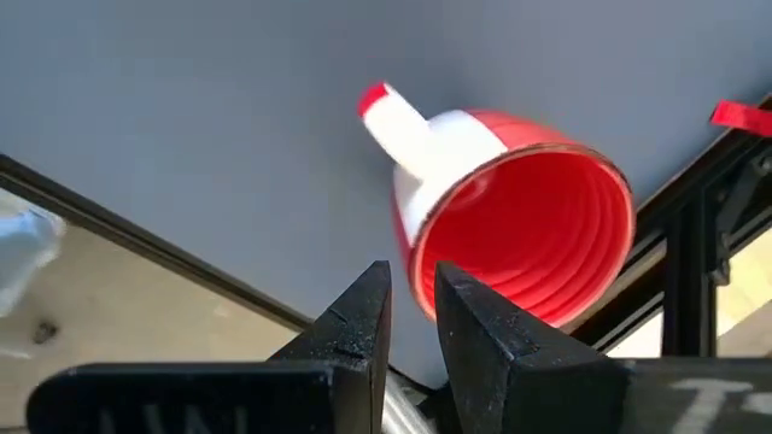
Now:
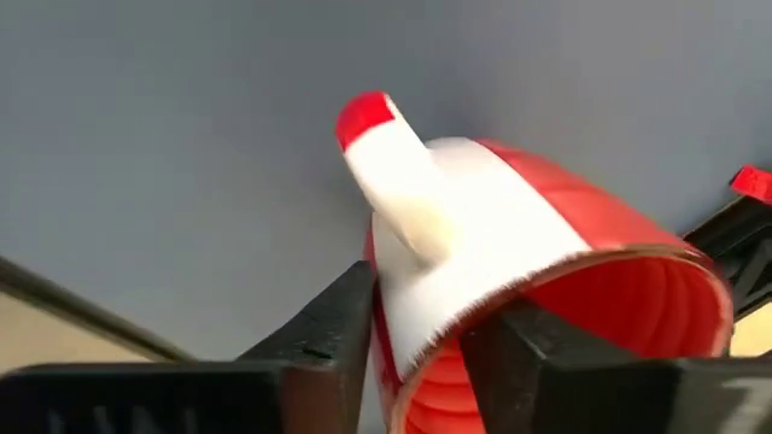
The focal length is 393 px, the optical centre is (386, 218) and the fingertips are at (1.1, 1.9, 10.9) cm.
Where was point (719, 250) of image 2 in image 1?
[709, 181]
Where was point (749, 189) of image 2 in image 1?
[729, 121]
